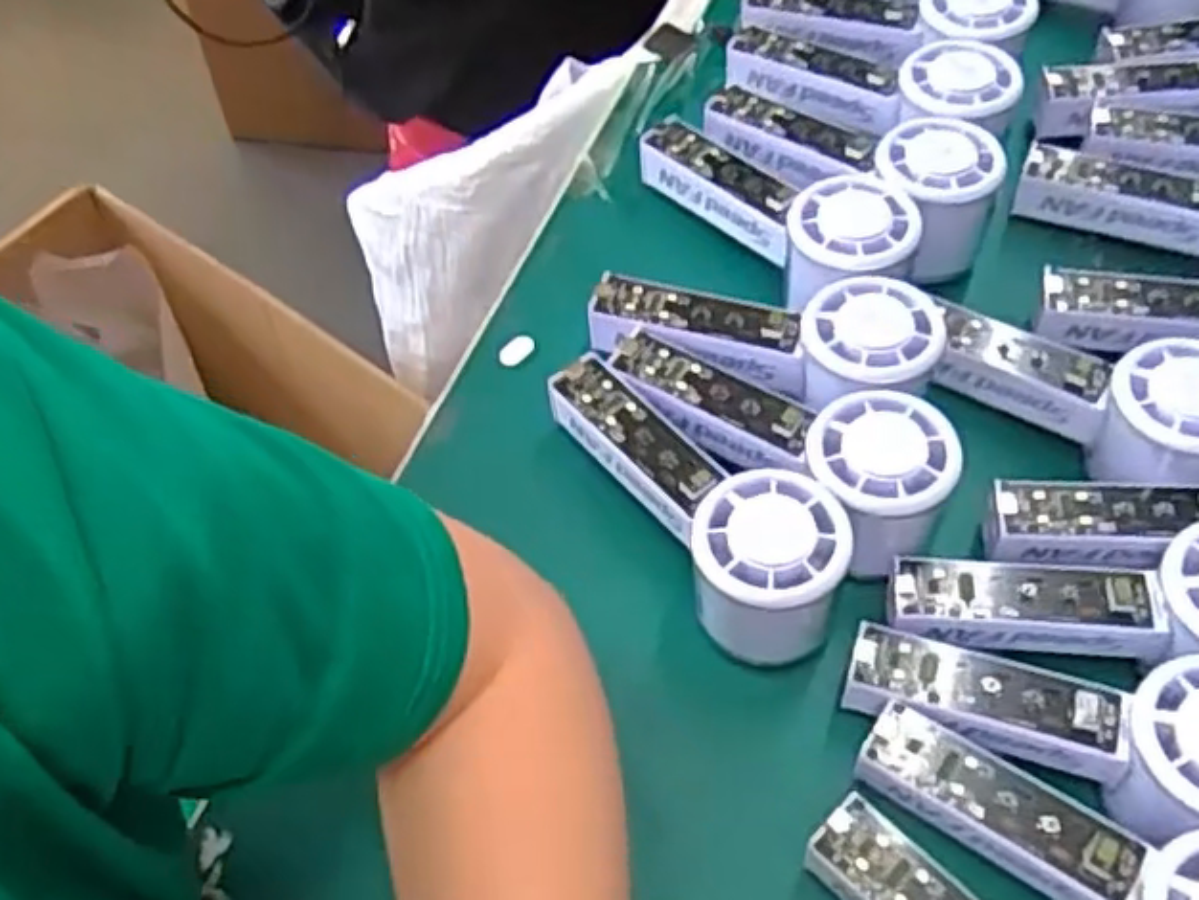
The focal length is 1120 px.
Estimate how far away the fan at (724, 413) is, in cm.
46.5
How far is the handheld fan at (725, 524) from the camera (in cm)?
44.9
